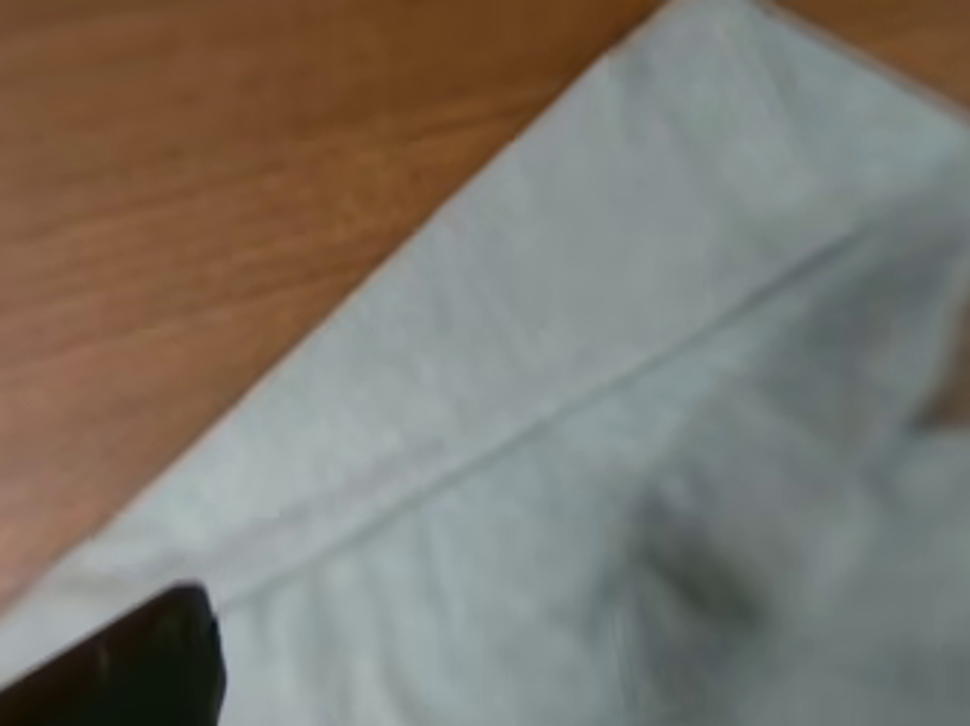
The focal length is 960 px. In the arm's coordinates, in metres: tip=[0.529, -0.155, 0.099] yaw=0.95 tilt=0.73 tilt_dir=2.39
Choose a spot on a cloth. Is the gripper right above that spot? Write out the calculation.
Cloth: at (586, 533)
Where the gripper would land: (543, 591)
Offset right in the image ≈ 0.009 m
Offset up in the image ≈ 0.013 m
Image right, in the arm's axes = (cos(yaw), sin(yaw)) = (cos(0.95), sin(0.95)) = (0.582, 0.813)
Image up, in the arm's axes = (-sin(yaw), cos(yaw)) = (-0.813, 0.582)
Move = offset right × image right + offset up × image up = 0.009 × (0.582, 0.813) + 0.013 × (-0.813, 0.582) = (-0.005, 0.015) m
New position = tip + move = (0.529, -0.155) + (-0.005, 0.015) = (0.524, -0.140) m
Length of the move = √((-0.005)² + 0.015²) = 0.016 m
Lined up (within 0.02 m)? 0.016 < 0.02, so yes
